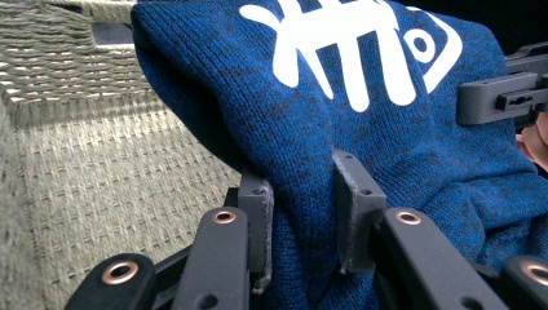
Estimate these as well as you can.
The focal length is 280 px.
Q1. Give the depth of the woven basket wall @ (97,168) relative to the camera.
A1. 27.7 centimetres

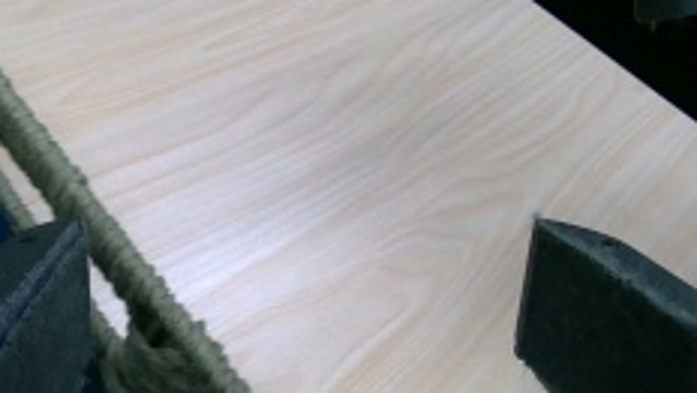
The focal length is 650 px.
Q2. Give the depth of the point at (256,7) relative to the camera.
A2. 43.5 centimetres

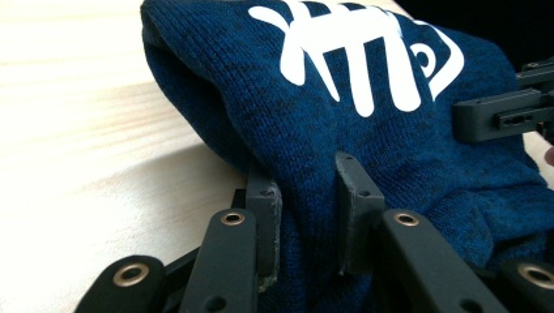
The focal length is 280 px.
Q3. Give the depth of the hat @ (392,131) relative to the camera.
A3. 12.4 centimetres

